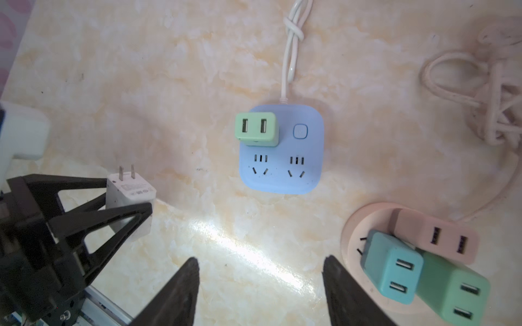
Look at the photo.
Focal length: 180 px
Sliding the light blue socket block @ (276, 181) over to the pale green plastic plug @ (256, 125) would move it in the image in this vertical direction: up.
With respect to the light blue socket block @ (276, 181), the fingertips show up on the left side of the frame.
